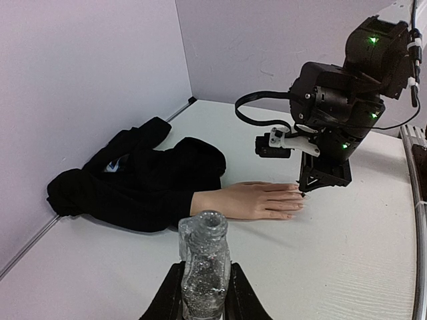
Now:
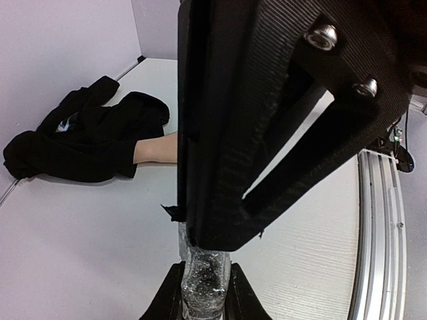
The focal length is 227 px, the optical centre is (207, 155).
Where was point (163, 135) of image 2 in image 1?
[220, 187]
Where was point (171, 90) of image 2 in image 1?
[226, 136]
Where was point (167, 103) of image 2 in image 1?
[223, 151]
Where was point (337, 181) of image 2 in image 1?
[397, 237]
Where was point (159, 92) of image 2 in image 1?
[212, 137]
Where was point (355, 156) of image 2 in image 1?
[412, 208]
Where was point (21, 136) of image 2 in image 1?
[67, 173]
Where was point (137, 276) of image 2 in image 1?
out of view
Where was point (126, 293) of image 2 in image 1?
out of view
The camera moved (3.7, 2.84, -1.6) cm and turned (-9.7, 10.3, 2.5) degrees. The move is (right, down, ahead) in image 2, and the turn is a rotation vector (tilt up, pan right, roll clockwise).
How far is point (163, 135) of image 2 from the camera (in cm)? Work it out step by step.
Same point in image 1: (220, 187)
Lens distortion: small
Without the rotation = (220, 187) rotated by (9.7, -10.3, -2.5) degrees = (180, 149)
Shift in x = 180 - 163 = 17 px
Pixels from centre = 180 - 207 = -27 px
Depth = (focal length × move right - pixels from centre × move ahead) / shift = (227 × 3.7 - (-27) × (-1.6)) / 17 = (839.9 - 43.2) / 17 = 796.7 / 17 = 46.9 cm
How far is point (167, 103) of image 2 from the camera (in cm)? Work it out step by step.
Same point in image 1: (223, 151)
Lens distortion: small
Without the rotation = (223, 151) rotated by (9.7, -10.3, -2.5) degrees = (181, 112)
Shift in x = 181 - 167 = 14 px
Pixels from centre = 181 - 207 = -26 px
Depth = (focal length × move right - pixels from centre × move ahead) / shift = (227 × 3.7 - (-26) × (-1.6)) / 14 = (839.9 - 41.6) / 14 = 798.3 / 14 = 57.0 cm
